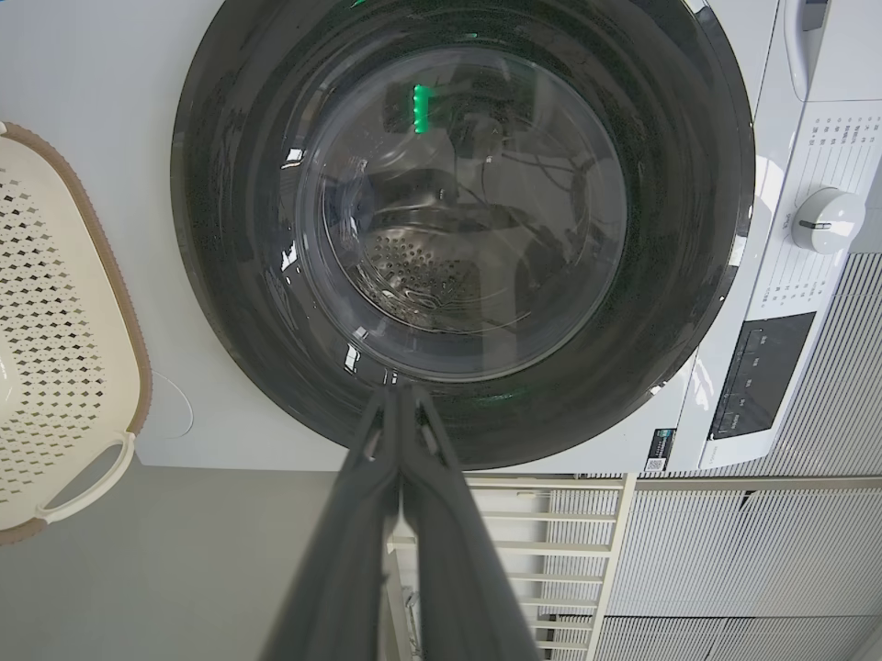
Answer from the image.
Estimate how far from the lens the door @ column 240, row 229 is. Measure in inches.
Roughly 14.3in
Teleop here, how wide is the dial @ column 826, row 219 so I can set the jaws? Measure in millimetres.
Roughly 49mm
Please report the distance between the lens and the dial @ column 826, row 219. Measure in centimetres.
Roughly 32.7cm
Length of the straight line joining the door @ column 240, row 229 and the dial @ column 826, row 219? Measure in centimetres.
Roughly 45.5cm
